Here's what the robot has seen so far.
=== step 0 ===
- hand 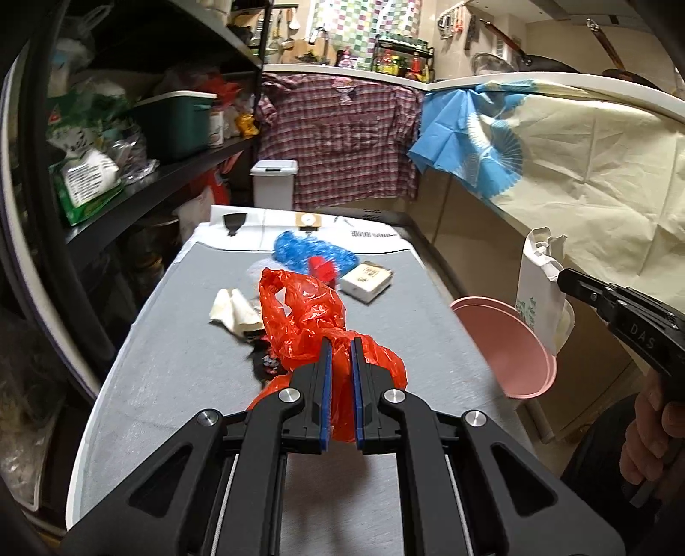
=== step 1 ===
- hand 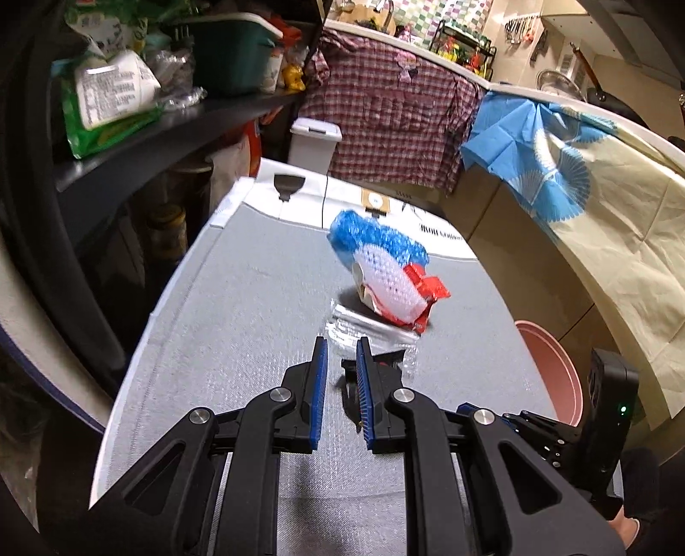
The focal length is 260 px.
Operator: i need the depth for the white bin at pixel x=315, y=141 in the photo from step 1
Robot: approximately 34.2 inches
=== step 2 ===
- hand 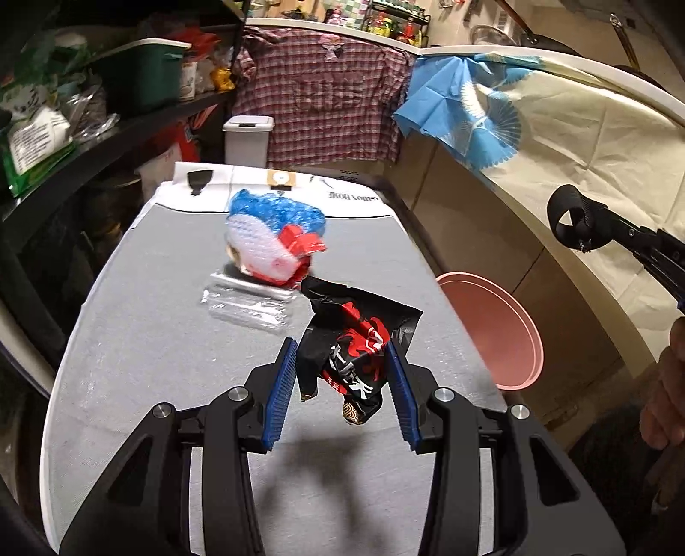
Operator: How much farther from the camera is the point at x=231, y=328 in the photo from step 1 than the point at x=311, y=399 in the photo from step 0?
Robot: 5.5 inches
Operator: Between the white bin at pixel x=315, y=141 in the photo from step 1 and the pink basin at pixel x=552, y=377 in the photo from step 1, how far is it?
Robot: approximately 40.1 inches
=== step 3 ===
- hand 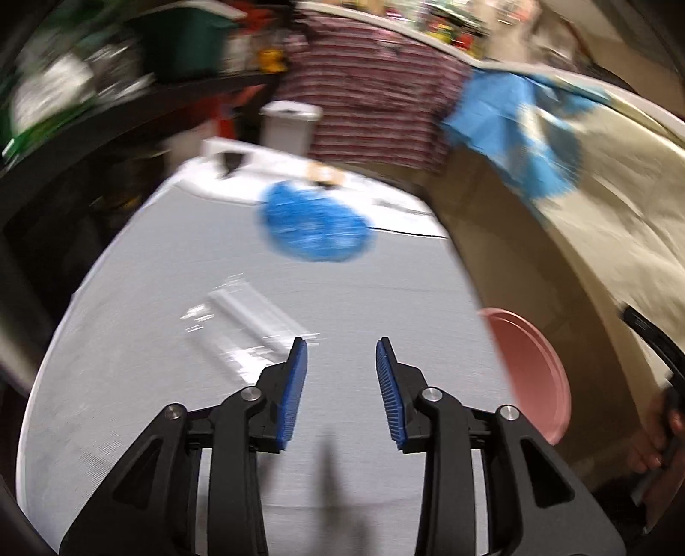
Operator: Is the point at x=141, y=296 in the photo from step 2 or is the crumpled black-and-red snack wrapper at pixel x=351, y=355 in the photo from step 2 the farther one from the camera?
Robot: the point at x=141, y=296 in the photo from step 2
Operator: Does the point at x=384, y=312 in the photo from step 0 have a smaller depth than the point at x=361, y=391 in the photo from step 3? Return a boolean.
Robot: false
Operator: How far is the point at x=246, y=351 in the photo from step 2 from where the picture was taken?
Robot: approximately 9.0 inches
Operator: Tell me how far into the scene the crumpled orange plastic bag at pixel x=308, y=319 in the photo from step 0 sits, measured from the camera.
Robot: approximately 6.5 inches
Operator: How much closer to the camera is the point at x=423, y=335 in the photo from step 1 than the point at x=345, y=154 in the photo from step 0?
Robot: 34.9 inches
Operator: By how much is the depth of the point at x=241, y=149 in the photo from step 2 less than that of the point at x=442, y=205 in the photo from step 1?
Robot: 14.8 inches
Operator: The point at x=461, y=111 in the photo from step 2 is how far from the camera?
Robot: approximately 23.9 inches
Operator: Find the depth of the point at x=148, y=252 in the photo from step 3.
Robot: approximately 8.7 inches
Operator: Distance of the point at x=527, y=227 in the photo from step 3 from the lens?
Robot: approximately 22.5 inches
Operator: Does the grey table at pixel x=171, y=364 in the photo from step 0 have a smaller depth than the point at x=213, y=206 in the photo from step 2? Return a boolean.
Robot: true
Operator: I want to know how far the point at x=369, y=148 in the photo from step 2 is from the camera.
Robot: approximately 44.6 inches
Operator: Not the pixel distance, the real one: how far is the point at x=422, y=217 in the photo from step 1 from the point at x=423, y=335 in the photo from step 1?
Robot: approximately 11.5 inches
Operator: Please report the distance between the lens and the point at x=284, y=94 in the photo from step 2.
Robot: approximately 36.5 inches
